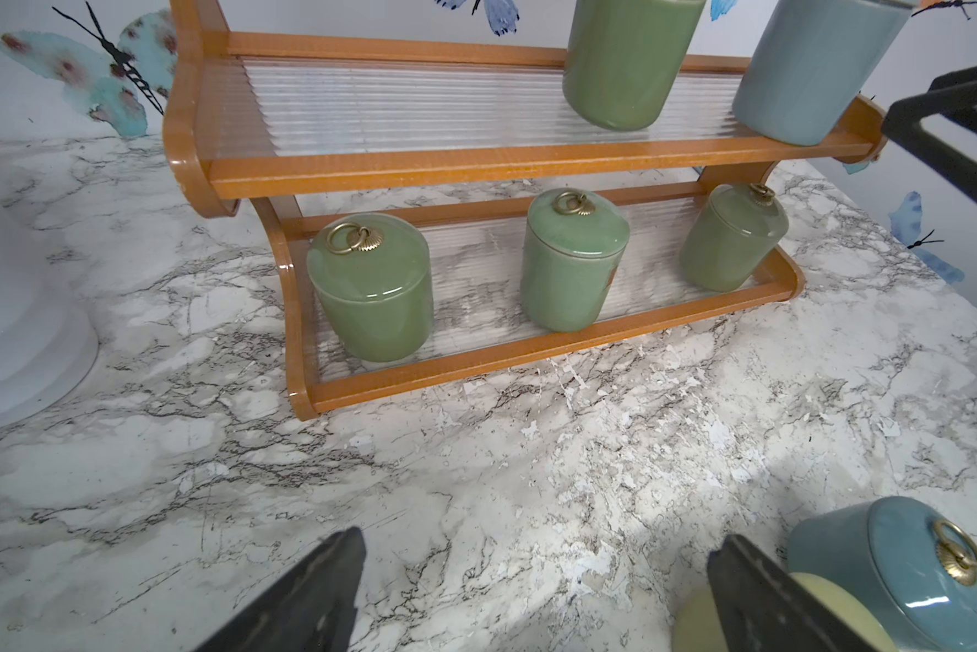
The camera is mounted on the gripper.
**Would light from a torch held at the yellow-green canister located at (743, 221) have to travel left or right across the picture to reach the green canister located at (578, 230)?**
Left

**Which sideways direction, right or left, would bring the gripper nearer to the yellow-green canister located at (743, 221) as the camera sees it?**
Right

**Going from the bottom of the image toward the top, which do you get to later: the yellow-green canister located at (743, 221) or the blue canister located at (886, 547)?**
The yellow-green canister

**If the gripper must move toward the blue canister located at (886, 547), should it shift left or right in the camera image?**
Right

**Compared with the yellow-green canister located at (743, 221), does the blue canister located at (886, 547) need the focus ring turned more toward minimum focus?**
Yes

